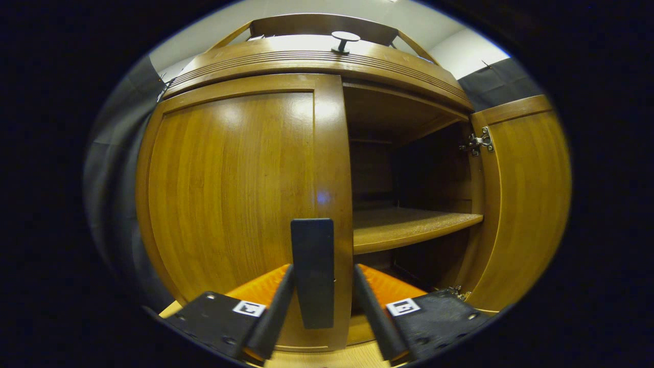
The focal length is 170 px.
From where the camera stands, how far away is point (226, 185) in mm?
126

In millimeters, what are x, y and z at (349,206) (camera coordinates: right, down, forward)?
(21, 20, 145)

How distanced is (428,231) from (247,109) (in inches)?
10.18

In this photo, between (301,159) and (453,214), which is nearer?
(301,159)

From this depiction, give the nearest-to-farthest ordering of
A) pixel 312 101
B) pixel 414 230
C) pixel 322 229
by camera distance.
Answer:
pixel 322 229 < pixel 312 101 < pixel 414 230

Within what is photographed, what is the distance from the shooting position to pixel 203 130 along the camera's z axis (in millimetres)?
122

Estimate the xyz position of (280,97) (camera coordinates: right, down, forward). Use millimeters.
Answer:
(-45, -99, 135)

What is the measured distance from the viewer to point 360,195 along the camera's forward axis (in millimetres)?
471

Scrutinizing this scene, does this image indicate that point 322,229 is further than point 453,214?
No

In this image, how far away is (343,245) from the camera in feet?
0.464

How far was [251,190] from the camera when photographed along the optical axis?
0.433ft

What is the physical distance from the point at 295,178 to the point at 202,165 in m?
0.095

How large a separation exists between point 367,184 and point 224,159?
1.335 ft

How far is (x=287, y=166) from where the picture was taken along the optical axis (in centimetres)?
13.7

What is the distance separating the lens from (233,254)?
125 millimetres

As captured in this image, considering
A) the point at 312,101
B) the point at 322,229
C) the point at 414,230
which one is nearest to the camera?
the point at 322,229

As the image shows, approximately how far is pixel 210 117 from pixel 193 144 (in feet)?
0.116

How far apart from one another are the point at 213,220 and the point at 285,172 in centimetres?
8.6

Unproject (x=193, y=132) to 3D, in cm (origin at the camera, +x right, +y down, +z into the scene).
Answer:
(-13.7, -6.4, 11.9)

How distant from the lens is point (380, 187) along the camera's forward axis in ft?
1.562

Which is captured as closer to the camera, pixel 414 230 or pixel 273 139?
pixel 273 139

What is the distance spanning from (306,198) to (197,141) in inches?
5.11

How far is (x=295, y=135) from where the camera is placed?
0.138 meters
